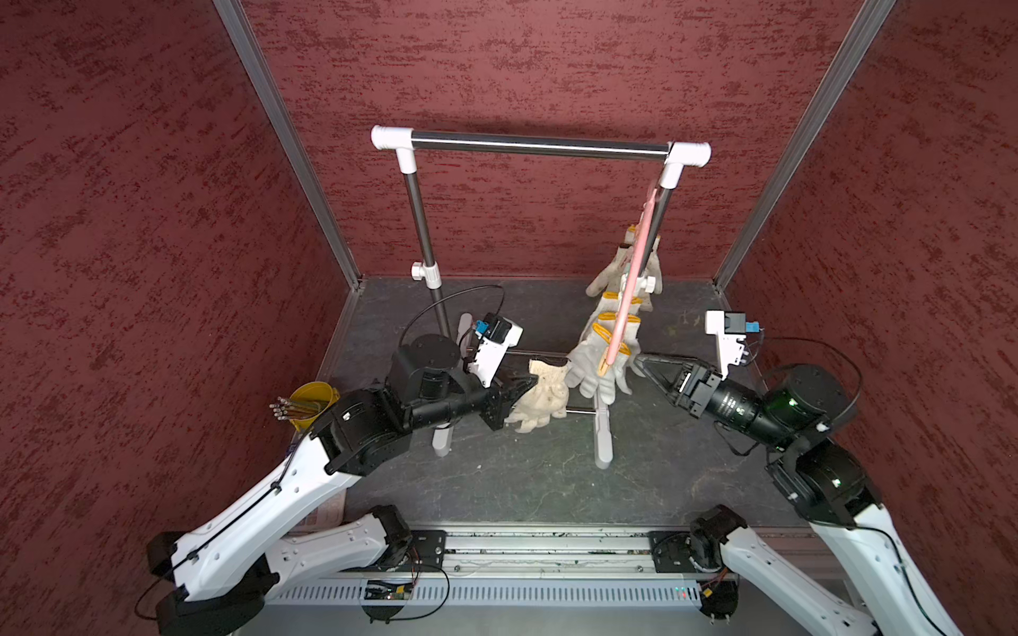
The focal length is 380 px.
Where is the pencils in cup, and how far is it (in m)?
(283, 409), 0.754 m
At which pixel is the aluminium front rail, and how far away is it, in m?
(527, 552), 0.766 m
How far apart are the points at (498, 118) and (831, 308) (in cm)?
84.5
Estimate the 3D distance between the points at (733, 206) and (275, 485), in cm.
116.9
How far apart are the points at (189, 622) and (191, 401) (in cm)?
40.1
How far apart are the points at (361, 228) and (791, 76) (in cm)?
111.0
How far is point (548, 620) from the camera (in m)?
0.694
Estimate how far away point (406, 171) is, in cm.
54.1
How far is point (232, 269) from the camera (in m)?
0.743
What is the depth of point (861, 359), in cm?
75.7
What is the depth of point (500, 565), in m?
0.743
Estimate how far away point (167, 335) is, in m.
0.610
